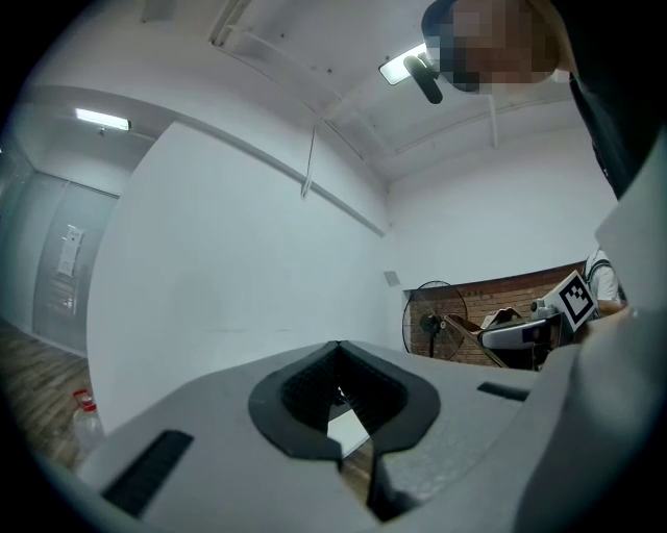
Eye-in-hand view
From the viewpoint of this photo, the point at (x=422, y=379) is 5 cm away.
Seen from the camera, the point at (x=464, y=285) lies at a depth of 148 cm.
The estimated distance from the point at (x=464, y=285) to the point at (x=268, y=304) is 194 cm.
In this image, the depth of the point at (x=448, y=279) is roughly 150 cm.
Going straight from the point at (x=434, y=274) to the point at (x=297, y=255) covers 151 cm.
